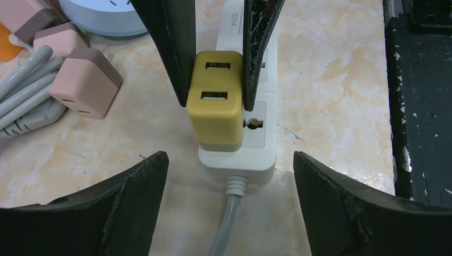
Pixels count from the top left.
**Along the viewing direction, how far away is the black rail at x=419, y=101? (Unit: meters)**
~0.174 m

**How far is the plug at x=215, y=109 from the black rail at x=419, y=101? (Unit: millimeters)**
~167 mm

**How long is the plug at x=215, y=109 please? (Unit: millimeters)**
~56 mm

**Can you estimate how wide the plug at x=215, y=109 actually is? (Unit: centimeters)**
~2.6 cm

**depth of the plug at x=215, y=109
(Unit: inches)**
~4.1 in

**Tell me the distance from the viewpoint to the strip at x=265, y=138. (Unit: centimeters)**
~14.2 cm

